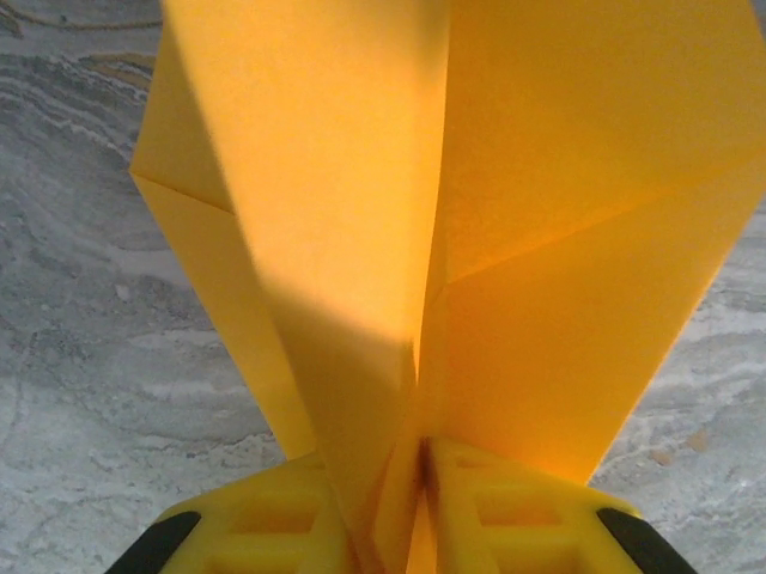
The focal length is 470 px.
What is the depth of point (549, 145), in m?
0.08
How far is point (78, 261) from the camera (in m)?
0.08
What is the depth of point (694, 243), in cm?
8.4
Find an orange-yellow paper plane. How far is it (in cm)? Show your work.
Location: (450, 220)
Endpoints: (194, 286), (706, 286)
Apparent size = 706 - 194 = 512 px
Actual size: about 9.4 cm
Distance = focal length * actual size / apparent size = 470 * 9.4 / 512 = 8.6 cm
